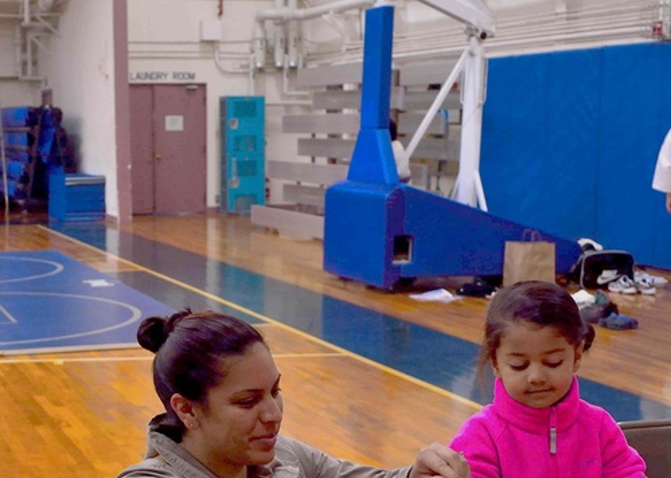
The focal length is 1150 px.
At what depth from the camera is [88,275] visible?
11.3m

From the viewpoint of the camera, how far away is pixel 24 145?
1904 cm

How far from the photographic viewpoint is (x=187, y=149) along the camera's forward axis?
1949cm

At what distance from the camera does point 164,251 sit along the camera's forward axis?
13587 mm

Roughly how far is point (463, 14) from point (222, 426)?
9.02 meters

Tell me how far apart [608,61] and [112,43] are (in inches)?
284

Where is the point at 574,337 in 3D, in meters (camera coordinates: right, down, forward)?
(0.54, 0.23, 2.67)

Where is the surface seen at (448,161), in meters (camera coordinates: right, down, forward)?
(1.43, -0.98, 15.02)

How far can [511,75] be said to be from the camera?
1396 cm

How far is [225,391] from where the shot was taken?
217 centimetres

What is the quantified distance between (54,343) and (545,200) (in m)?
7.28

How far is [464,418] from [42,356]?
3.04 meters

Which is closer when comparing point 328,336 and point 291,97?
point 328,336

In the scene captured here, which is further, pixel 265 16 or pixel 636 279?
pixel 265 16

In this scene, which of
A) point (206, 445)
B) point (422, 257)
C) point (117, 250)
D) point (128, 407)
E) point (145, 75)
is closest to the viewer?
point (206, 445)

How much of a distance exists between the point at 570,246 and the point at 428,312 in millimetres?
2162

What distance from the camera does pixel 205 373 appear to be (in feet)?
7.17

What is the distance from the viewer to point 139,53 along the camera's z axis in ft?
62.7

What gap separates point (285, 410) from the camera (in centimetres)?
624

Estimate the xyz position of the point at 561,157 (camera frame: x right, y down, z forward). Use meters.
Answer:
(2.52, -0.90, 13.28)

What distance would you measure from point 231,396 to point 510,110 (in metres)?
12.2

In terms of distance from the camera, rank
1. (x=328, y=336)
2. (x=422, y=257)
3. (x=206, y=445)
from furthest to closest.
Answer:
(x=422, y=257)
(x=328, y=336)
(x=206, y=445)

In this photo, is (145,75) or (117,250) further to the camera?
(145,75)
